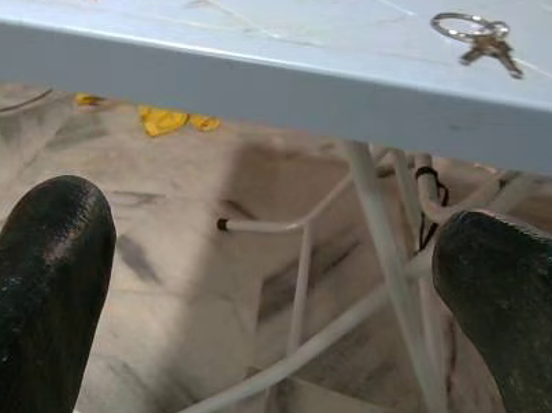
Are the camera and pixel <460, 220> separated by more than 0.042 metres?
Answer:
Yes.
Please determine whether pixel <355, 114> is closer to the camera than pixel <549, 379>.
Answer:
No.
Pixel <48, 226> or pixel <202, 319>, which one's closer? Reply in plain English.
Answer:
Pixel <48, 226> is closer to the camera.
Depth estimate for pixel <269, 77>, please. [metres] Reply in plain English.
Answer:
Roughly 0.30 metres.
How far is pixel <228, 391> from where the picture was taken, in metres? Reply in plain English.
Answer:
Estimated at 0.85 metres.
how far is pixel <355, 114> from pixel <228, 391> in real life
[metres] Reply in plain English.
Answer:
0.65 metres or so.
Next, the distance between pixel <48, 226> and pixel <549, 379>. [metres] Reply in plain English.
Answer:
Estimated: 0.07 metres.
